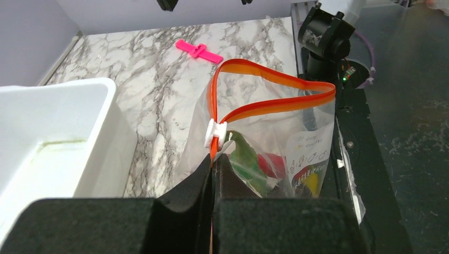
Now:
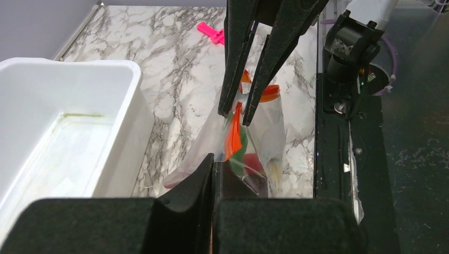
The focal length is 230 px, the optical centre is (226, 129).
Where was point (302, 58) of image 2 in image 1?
[282, 62]
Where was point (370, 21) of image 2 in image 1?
[338, 12]
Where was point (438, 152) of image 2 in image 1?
[430, 136]
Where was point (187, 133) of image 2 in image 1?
[172, 147]
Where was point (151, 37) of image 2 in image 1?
[131, 60]
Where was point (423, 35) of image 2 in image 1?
[394, 28]
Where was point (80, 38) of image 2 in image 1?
[60, 68]
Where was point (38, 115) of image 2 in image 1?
[14, 146]
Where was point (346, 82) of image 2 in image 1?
[327, 79]
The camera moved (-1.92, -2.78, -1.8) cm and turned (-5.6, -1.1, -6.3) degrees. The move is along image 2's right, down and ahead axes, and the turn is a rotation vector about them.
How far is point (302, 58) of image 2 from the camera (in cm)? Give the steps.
Same point in image 1: (282, 62)
Lens distortion: small
Without the rotation = (282, 62) rotated by (5.6, 1.1, 6.3) degrees = (297, 44)
Disparity in y = 44 - 58 = -14 px
Pixels from centre = 44 - 129 = -85 px
Depth = (focal length * move down - pixels from centre * move ahead) / disparity = (230 * (-2.78) - (-85) * (-1.8)) / (-14) = (-639.4 - 153) / (-14) = -792.4 / (-14) = 56.6 cm
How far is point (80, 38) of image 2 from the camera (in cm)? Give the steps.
Same point in image 1: (60, 68)
Lens distortion: small
Without the rotation = (60, 68) rotated by (5.6, 1.1, 6.3) degrees = (70, 26)
Disparity in y = 26 - 38 = -12 px
Pixels from centre = 26 - 129 = -103 px
Depth = (focal length * move down - pixels from centre * move ahead) / disparity = (230 * (-2.78) - (-103) * (-1.8)) / (-12) = (-639.4 - 185.4) / (-12) = -824.8 / (-12) = 68.7 cm
